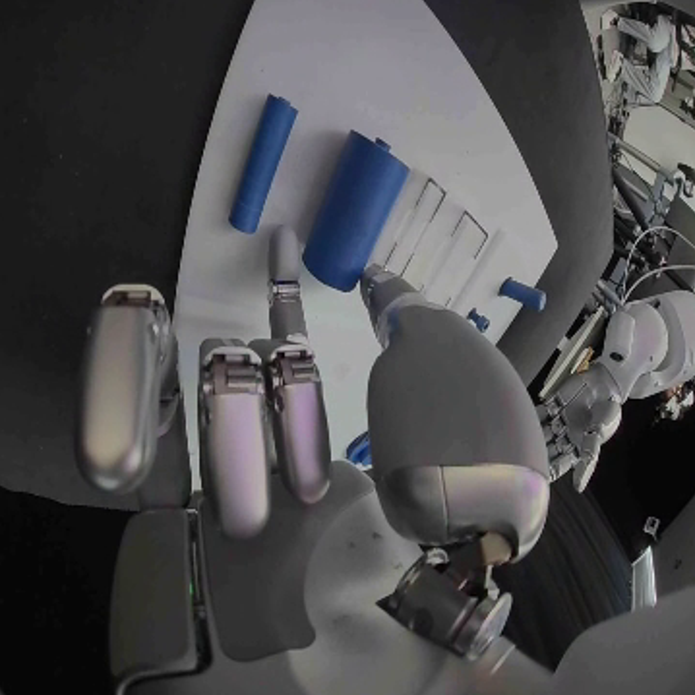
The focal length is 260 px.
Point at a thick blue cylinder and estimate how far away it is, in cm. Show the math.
Pixel: (351, 210)
Edge pixels: (323, 199), (381, 226)
Size in pixels = √((381 − 323)² + (226 − 199)²) = 64 px
Actual size ≈ 2.9 cm
Distance from the camera = focal length × actual size ÷ size in pixels = 260 × 2.9 ÷ 64 = 11.8 cm
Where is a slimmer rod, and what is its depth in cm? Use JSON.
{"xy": [260, 165], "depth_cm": 10.1}
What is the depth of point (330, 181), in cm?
11.8
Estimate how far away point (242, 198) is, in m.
0.106
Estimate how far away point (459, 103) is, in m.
0.129
